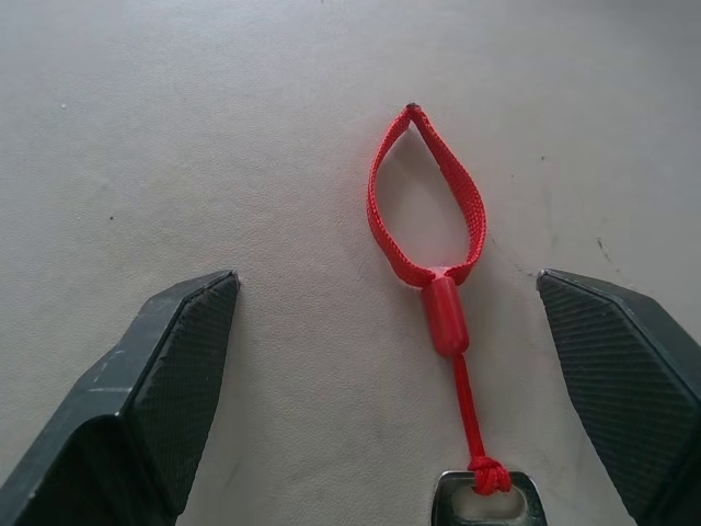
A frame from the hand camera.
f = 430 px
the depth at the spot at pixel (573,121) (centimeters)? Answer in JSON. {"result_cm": 13.6}
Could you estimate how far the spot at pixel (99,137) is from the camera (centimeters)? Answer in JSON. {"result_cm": 11.8}
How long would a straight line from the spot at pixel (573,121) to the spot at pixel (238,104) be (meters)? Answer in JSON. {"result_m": 0.104}
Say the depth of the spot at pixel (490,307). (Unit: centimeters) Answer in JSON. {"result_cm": 10.6}
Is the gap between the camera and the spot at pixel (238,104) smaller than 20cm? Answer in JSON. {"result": true}
